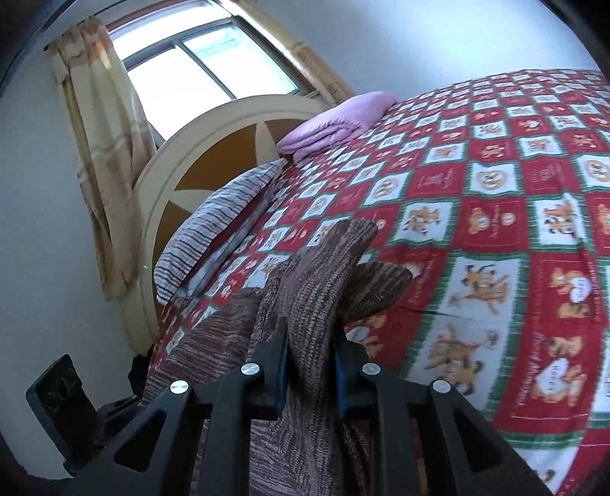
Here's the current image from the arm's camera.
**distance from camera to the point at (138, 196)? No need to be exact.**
About 80 centimeters

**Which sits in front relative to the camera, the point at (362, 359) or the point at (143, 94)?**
The point at (362, 359)

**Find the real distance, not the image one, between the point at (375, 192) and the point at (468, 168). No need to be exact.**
About 18 centimeters

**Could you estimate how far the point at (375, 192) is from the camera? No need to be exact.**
About 40 centimeters

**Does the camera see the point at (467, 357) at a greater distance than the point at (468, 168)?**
No

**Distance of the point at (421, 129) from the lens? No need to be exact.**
About 50 centimeters

